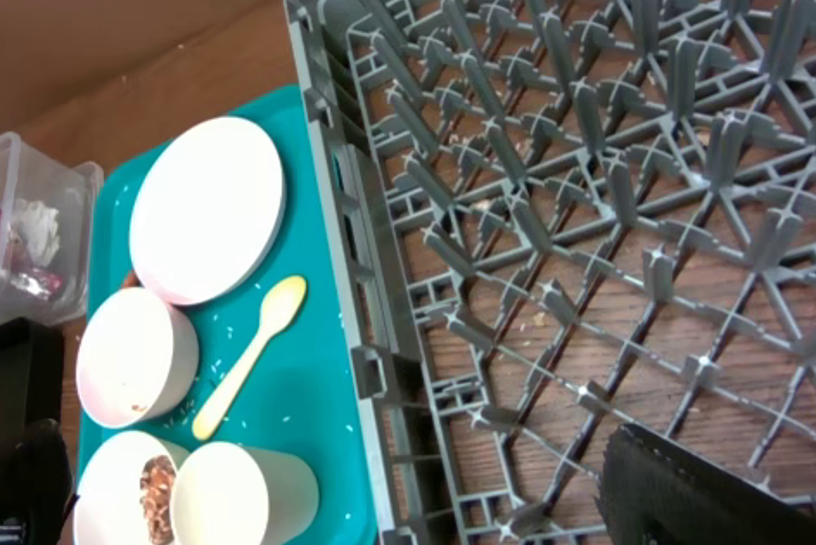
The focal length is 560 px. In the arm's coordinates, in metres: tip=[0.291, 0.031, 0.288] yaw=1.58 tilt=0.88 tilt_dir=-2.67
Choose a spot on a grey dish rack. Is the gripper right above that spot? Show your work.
Grey dish rack: at (624, 99)
Where the gripper would land: (560, 446)
Gap right in the picture ≈ 0.066 m
Gap up in the picture ≈ 0.215 m
Picture right, in the arm's axes = (cos(yaw), sin(yaw)) = (cos(1.58), sin(1.58)) = (-0.009, 1.000)
Picture up, in the arm's axes = (-sin(yaw), cos(yaw)) = (-1.000, -0.009)
Move = gap right × picture right + gap up × picture up = 0.066 × (-0.009, 1.000) + 0.215 × (-1.000, -0.009) = (-0.216, 0.064) m
Goal = tip + move = (0.291, 0.031) + (-0.216, 0.064) = (0.075, 0.095) m
Length of the move = √((-0.216)² + 0.064²) = 0.225 m
Lined up (within 0.02 m)? 0.225 ≥ 0.02, so no
